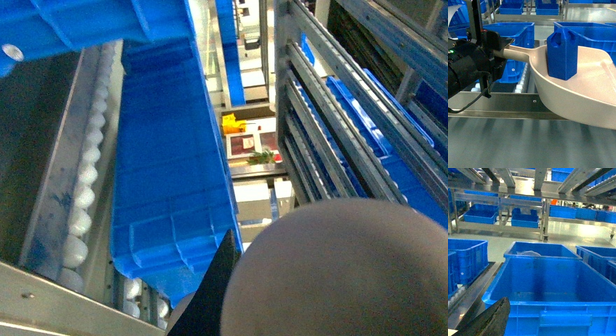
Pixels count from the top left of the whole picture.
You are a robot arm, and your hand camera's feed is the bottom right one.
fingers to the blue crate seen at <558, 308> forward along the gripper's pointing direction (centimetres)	17
